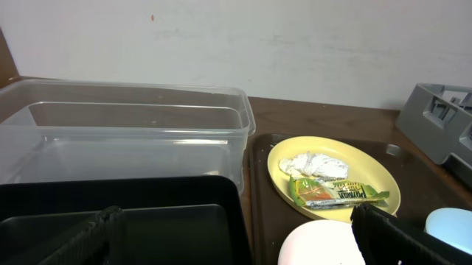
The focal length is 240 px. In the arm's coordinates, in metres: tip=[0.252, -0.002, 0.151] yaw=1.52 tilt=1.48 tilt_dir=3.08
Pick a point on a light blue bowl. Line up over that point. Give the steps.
Light blue bowl: at (450, 220)
Going straight down, the gripper lands: below the image
Error right in the image ≈ 0.257 m
Error up in the image ≈ 0.116 m
Image right, in the arm's axes = (cos(yaw), sin(yaw)) = (cos(1.52), sin(1.52)) = (0.051, 0.999)
Image up, in the arm's axes = (-sin(yaw), cos(yaw)) = (-0.999, 0.051)
Move = error right * image right + error up * image up = 0.257 * (0.051, 0.999) + 0.116 * (-0.999, 0.051) = (-0.103, 0.263) m
Goal = tip + move = (0.252, -0.002) + (-0.103, 0.263) = (0.149, 0.261) m
Length of the move = sqrt((-0.103)^2 + 0.263^2) = 0.282 m
Lined up already (within 0.02 m)? 0.282 >= 0.02, so no
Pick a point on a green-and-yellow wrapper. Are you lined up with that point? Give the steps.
Green-and-yellow wrapper: at (317, 195)
Going straight down, the gripper lands: below the image
Error right in the image ≈ 0.120 m
Error up in the image ≈ 0.160 m
Image right, in the arm's axes = (cos(yaw), sin(yaw)) = (cos(1.52), sin(1.52)) = (0.051, 0.999)
Image up, in the arm's axes = (-sin(yaw), cos(yaw)) = (-0.999, 0.051)
Move = error right * image right + error up * image up = 0.120 * (0.051, 0.999) + 0.160 * (-0.999, 0.051) = (-0.154, 0.128) m
Goal = tip + move = (0.252, -0.002) + (-0.154, 0.128) = (0.098, 0.126) m
Length of the move = sqrt((-0.154)^2 + 0.128^2) = 0.200 m
Lined up (within 0.02 m)? 0.200 >= 0.02, so no
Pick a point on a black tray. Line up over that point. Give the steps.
Black tray: at (428, 196)
Going straight down, the gripper lands: below the image
Error right in the image ≈ 0.302 m
Error up in the image ≈ 0.190 m
Image right, in the arm's axes = (cos(yaw), sin(yaw)) = (cos(1.52), sin(1.52)) = (0.051, 0.999)
Image up, in the arm's axes = (-sin(yaw), cos(yaw)) = (-0.999, 0.051)
Move = error right * image right + error up * image up = 0.302 * (0.051, 0.999) + 0.190 * (-0.999, 0.051) = (-0.174, 0.311) m
Goal = tip + move = (0.252, -0.002) + (-0.174, 0.311) = (0.078, 0.309) m
Length of the move = sqrt((-0.174)^2 + 0.311^2) = 0.356 m
Lined up already (within 0.02 m)? 0.356 >= 0.02, so no
